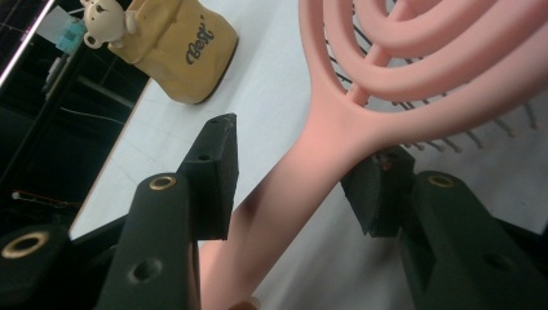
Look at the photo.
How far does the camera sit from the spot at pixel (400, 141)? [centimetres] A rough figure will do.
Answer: 6 cm
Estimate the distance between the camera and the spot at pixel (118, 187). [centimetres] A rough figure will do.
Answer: 31 cm
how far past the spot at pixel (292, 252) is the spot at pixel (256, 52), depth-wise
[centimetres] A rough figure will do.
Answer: 10 cm
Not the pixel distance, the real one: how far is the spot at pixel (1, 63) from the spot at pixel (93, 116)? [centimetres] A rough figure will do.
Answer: 40 cm
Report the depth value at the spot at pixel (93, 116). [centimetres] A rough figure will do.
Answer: 141 cm
